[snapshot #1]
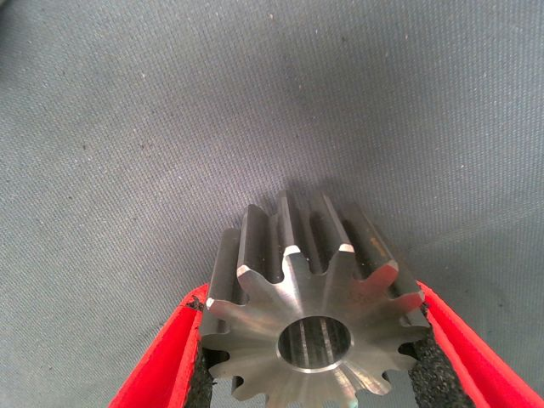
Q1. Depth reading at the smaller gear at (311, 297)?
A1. 67 millimeters.

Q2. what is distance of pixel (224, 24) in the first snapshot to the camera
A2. 79 millimeters.

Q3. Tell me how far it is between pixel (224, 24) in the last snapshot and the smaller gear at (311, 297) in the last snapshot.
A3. 67 millimeters.

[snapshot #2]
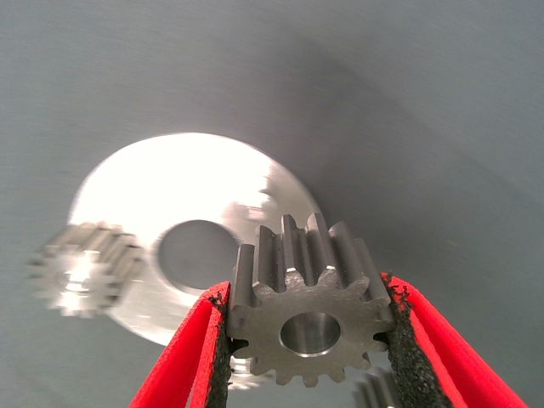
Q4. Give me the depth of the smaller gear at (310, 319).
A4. 86 millimeters.

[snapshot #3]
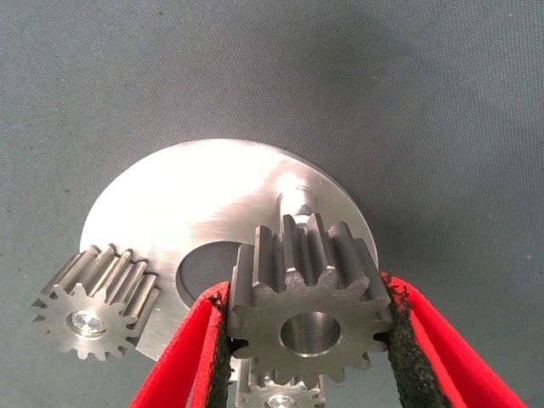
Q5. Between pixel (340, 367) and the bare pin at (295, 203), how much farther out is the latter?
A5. 40 millimeters.

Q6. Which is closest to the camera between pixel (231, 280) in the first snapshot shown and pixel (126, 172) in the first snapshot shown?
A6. Pixel (231, 280) in the first snapshot shown.

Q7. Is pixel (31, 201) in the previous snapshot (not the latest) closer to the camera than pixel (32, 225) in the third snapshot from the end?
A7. No.

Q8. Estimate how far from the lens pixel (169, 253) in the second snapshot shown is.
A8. 182 millimeters.

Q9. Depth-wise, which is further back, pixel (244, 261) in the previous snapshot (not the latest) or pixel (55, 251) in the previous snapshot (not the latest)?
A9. Pixel (55, 251) in the previous snapshot (not the latest).

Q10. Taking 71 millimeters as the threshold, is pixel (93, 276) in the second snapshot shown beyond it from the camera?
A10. Yes.

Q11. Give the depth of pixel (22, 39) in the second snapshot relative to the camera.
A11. 140 millimeters.

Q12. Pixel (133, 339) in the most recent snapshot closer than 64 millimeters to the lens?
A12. No.

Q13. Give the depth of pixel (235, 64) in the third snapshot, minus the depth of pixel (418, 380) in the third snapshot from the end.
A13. 43 millimeters.

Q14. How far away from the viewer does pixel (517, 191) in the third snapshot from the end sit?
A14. 102 millimeters.

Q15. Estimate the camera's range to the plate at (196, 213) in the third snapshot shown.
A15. 135 millimeters.

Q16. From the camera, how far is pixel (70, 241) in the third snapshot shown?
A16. 149 millimeters.

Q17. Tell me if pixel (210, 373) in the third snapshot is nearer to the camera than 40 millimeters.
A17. No.

